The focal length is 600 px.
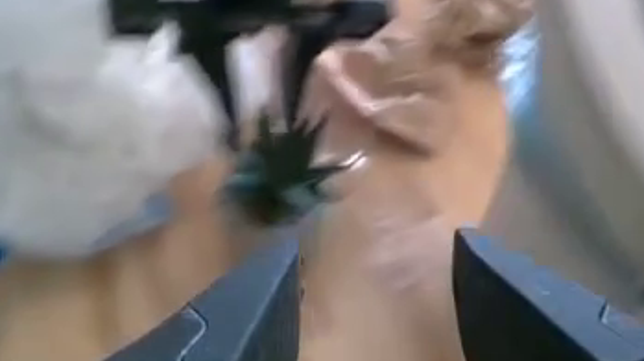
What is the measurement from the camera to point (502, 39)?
2.063ft

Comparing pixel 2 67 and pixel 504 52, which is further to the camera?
pixel 504 52

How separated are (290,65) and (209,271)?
0.673 ft

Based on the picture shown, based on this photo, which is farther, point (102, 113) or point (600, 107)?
point (102, 113)

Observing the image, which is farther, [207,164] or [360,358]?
[207,164]

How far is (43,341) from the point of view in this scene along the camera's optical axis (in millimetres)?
472

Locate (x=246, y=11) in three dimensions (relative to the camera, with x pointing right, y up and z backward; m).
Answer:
(-0.046, 0.104, -0.365)

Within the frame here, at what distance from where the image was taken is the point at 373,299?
1.615ft

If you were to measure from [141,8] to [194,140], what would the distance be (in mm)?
163

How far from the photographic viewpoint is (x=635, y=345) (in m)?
0.065

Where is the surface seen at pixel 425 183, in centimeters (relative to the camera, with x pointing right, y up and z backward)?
(9.6, -0.2, -55.3)

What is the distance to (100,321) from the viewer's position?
18.93 inches

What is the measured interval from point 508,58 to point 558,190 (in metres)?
0.366

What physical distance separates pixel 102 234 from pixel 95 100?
106mm

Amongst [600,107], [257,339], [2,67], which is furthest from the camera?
[2,67]

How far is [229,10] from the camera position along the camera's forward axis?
0.361 meters

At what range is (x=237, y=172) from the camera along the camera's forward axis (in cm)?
44.8

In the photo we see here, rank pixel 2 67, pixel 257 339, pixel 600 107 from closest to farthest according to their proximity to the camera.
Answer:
pixel 257 339, pixel 600 107, pixel 2 67

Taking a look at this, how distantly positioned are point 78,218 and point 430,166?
31.0 cm

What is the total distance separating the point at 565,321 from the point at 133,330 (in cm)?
45.5

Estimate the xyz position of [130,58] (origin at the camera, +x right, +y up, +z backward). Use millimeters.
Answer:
(-152, 98, -472)

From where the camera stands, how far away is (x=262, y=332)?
68 mm

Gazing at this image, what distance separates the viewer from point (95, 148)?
47.4cm
